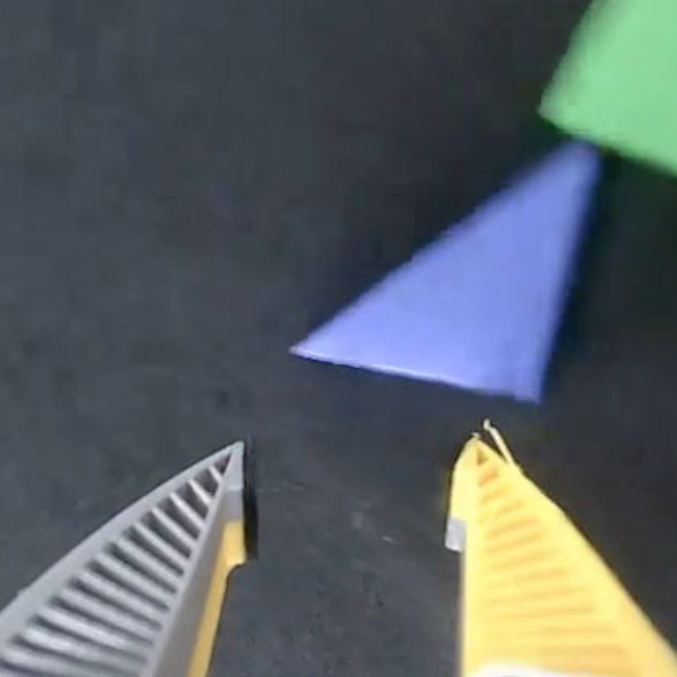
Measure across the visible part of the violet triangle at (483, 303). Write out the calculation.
Real size ≈ 3.5 cm
Opposite edges: (436, 240), (543, 382)
Apparent size = √((543 - 436)² + (382 - 240)²) = 178 px
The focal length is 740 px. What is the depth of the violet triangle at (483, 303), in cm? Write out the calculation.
Depth = focal length × real size / apparent size = 740 × 3.5 / 178 = 14.6 cm
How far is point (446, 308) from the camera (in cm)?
14.8
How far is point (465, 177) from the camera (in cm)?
14.3
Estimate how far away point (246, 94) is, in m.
0.16
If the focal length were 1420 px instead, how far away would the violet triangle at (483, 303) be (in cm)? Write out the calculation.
Depth = focal length × real size / apparent size = 1420 × 3.5 / 178 = 27.9 cm
